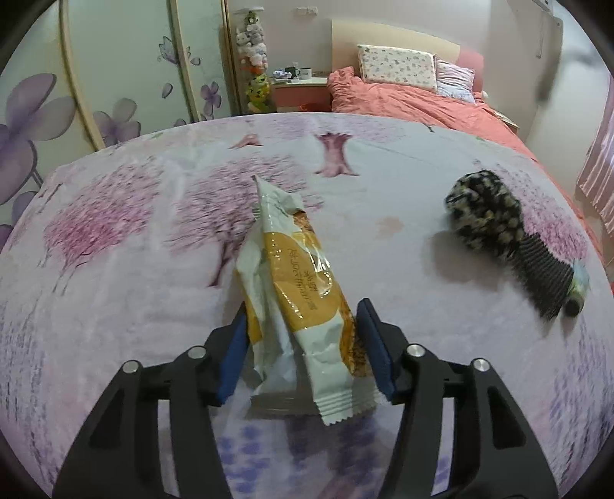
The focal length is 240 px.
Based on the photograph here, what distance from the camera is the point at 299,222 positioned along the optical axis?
138mm

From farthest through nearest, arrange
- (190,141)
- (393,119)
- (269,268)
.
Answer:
(393,119) → (190,141) → (269,268)

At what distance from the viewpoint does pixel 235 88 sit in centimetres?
165.4

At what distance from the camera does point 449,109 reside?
45.60 inches

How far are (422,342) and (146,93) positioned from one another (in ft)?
4.223

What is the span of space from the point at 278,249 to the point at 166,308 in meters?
0.085

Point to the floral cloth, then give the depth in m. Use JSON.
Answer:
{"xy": [115, 288], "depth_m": 0.136}

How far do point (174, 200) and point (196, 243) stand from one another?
68 mm

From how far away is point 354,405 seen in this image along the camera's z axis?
0.278 feet

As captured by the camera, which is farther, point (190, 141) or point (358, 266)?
point (190, 141)

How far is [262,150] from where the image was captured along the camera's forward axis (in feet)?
0.782

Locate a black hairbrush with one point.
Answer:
(537, 269)

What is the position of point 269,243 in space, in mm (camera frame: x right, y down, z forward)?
(-18, -4, 117)

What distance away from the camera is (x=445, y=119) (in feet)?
3.351

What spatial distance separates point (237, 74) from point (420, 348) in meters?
2.237

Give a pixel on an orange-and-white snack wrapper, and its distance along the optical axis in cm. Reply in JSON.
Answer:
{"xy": [296, 292], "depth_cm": 10.4}

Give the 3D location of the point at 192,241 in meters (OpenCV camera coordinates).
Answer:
(-0.084, -0.008, 0.161)

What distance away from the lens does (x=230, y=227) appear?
0.169m

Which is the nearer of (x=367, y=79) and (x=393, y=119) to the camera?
(x=393, y=119)

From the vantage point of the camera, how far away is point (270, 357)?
0.094m
